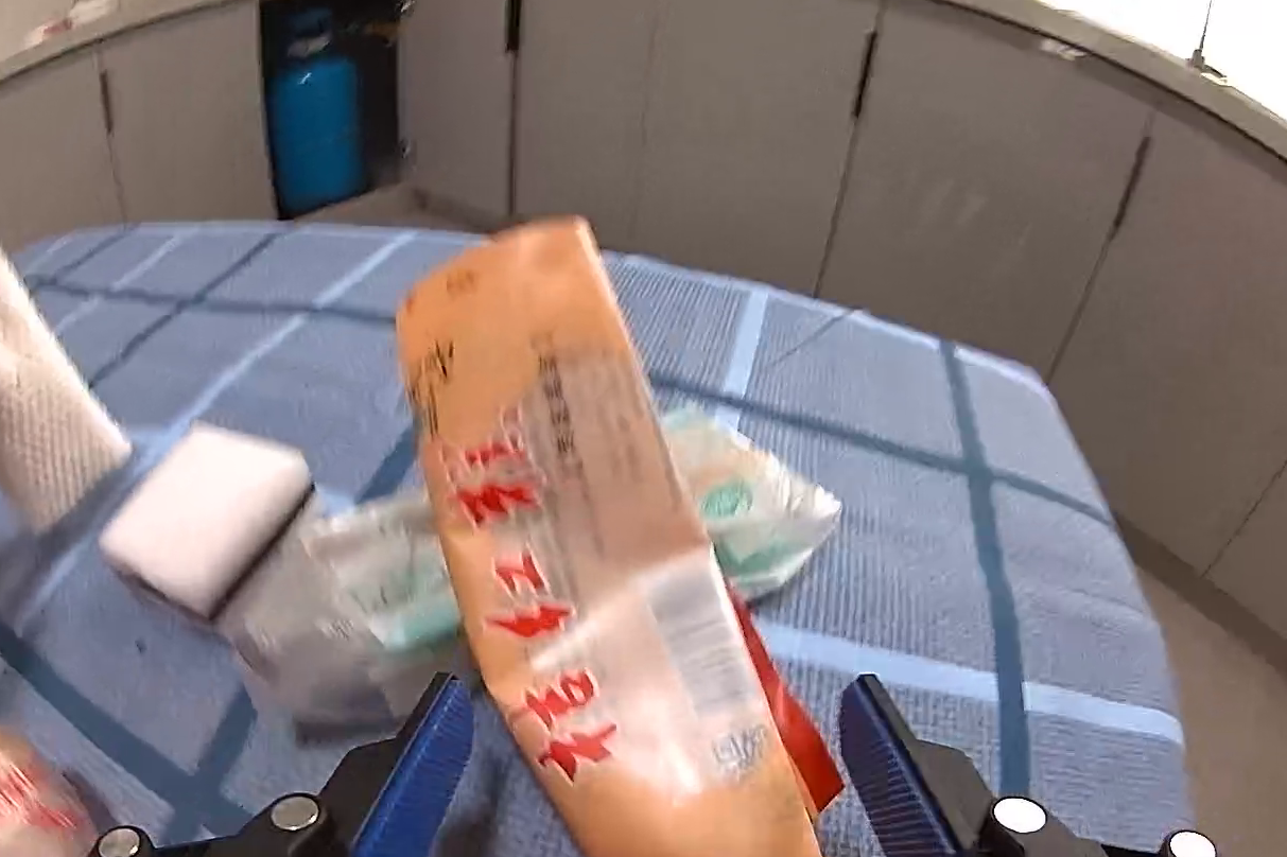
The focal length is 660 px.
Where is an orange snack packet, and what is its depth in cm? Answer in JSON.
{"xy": [567, 482], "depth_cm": 12.5}
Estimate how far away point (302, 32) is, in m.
1.20
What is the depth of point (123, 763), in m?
0.13
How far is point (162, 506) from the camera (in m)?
0.16
